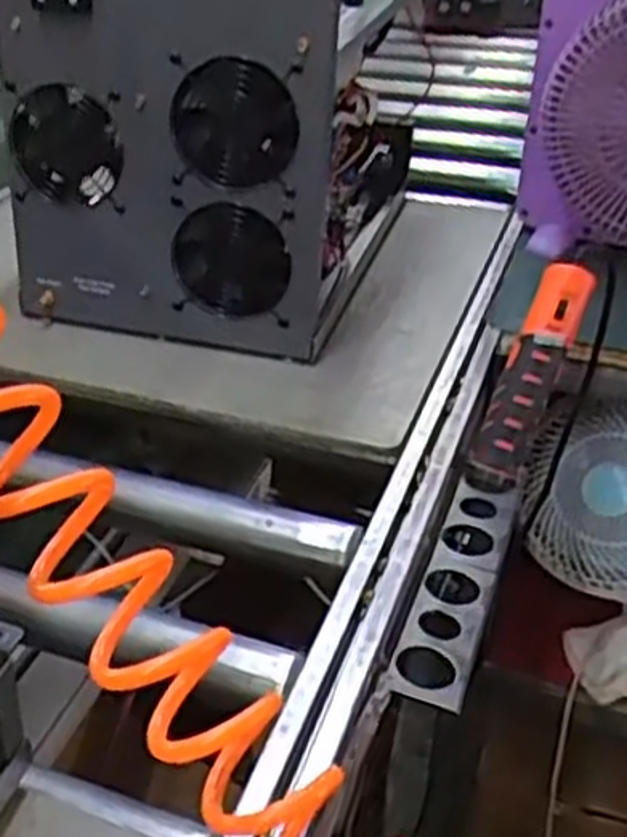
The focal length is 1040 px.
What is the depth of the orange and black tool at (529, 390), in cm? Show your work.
Opposite edges: (575, 262), (482, 490)
Real span across the line of sight ≈ 20.7 cm
Span in pixels = √((575 − 482)² + (490 − 262)²) = 246 px
Depth = focal length × real span ÷ span in pixels = 1040 × 20.7 ÷ 246 = 87.5 cm
